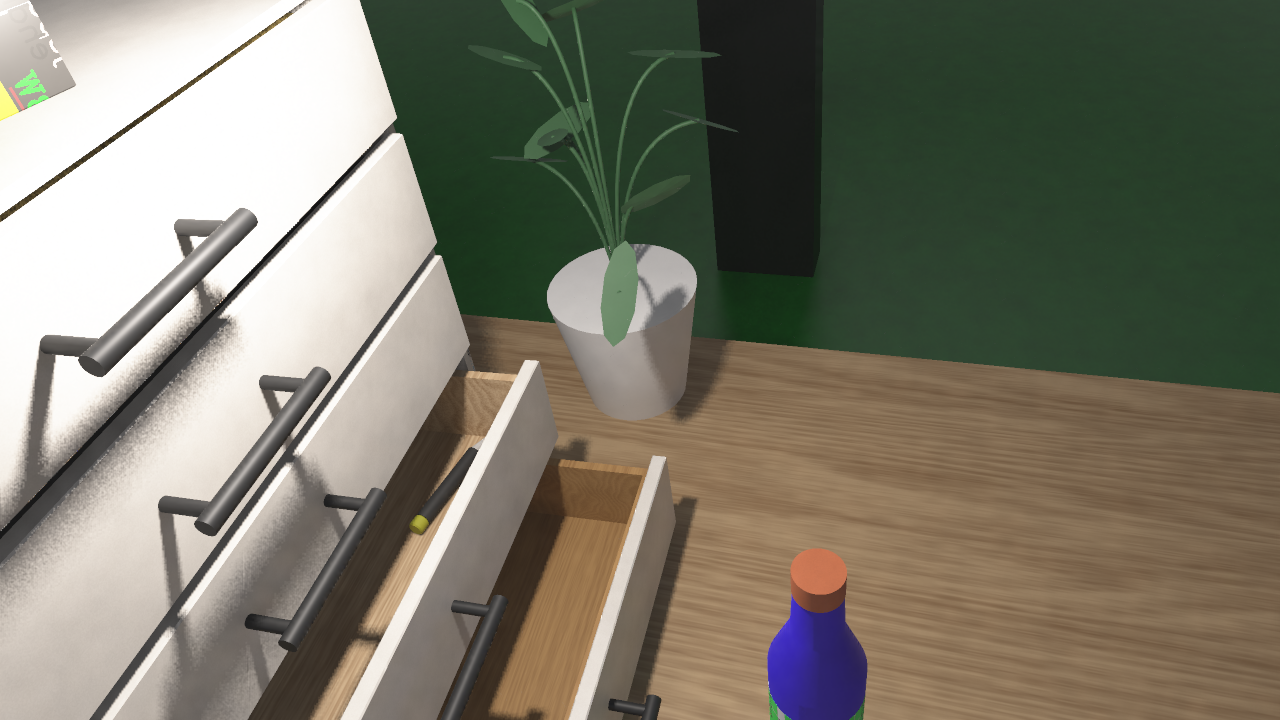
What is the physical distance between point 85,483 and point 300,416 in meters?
0.102

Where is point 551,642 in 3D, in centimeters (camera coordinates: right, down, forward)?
(-7.2, 22.9, 71.5)

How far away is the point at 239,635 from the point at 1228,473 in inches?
31.14

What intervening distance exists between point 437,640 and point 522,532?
0.241 metres

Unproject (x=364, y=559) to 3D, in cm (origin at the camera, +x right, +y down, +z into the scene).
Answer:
(-21.2, 15.4, 67.8)

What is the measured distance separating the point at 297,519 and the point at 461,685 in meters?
0.140

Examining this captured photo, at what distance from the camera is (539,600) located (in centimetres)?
74.7

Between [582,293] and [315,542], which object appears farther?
[582,293]

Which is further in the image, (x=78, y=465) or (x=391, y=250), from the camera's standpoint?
(x=391, y=250)

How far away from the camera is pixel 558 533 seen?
79.9cm

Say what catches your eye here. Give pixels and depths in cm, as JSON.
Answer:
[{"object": "marker", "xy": [444, 490], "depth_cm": 70.7}]

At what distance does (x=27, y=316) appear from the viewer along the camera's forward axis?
0.339 meters

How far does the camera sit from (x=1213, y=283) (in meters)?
1.969

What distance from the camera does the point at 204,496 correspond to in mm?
437

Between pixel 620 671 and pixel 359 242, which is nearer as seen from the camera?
pixel 359 242

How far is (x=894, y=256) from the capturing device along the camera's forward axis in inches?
86.17

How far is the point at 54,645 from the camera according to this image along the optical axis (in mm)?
361

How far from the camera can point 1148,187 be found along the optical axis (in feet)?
7.487
